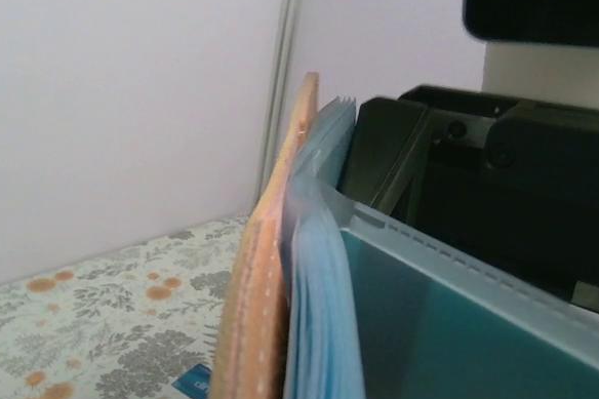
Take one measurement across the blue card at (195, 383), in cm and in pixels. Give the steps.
True size ≈ 4.5 cm
Endpoints: (188, 395), (207, 367)
Size in the image = sqrt((207 - 188)^2 + (395 - 367)^2) = 34 px
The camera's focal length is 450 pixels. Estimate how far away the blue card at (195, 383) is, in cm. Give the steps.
Depth = focal length * true size / size in the image = 450 * 4.5 / 34 = 59.6 cm
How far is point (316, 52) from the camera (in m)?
0.95
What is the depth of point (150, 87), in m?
0.76
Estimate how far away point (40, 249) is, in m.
0.71
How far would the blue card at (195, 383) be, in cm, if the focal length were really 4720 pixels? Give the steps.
Depth = focal length * true size / size in the image = 4720 * 4.5 / 34 = 624.7 cm
